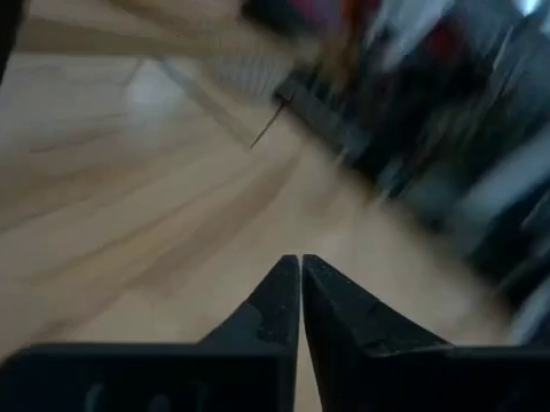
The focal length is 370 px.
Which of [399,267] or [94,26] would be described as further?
[399,267]

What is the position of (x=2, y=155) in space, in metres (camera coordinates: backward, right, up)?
(-0.237, -0.177, 0.033)

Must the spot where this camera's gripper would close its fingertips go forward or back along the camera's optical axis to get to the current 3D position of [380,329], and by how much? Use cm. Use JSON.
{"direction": "back", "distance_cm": 4.6}

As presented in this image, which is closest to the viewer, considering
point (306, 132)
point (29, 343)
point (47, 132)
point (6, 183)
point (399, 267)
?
point (29, 343)

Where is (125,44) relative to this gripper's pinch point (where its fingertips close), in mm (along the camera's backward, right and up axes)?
(-28, -65, 81)

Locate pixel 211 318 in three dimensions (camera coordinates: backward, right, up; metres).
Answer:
(-0.263, -0.045, -0.081)

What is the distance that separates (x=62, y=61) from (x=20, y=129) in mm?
126

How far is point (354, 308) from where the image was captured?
0.071 meters

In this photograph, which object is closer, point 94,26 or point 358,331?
point 358,331

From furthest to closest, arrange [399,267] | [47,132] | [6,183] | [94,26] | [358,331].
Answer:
[399,267] → [47,132] → [6,183] → [94,26] → [358,331]

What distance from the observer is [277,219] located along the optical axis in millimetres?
427

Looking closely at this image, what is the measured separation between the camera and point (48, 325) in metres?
0.188

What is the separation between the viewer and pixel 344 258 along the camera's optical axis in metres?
0.474

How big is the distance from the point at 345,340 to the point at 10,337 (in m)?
0.180

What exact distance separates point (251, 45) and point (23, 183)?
0.571 feet

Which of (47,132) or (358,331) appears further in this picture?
(47,132)

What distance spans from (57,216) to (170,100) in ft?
0.831

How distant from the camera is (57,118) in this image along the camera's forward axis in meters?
0.295

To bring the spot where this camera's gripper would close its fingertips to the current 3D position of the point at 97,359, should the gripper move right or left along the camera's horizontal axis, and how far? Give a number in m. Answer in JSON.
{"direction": "left", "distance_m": 0.026}

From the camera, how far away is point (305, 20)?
285mm

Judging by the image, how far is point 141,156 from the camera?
1.100 ft

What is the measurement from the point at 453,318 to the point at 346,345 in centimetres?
61.6

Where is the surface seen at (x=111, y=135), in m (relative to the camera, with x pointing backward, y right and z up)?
(-0.325, -0.144, 0.062)

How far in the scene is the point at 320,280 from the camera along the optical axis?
0.086 m

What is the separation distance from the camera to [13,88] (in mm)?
284

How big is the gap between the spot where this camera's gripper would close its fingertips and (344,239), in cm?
41.3

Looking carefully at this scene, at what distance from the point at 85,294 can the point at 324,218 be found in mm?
357
